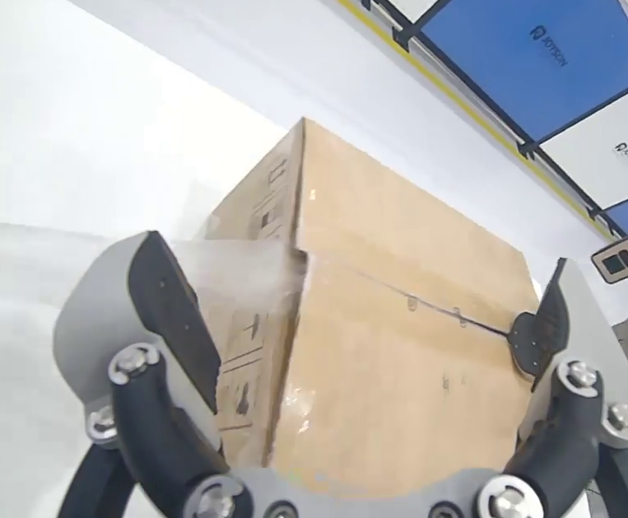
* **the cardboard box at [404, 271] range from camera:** 27.8 centimetres
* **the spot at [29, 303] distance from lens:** 29.4 centimetres
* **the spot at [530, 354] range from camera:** 32.0 centimetres
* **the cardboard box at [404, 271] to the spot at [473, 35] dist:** 265.0 centimetres
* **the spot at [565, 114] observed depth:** 282.9 centimetres
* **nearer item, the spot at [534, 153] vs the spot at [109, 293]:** The spot at [109, 293]
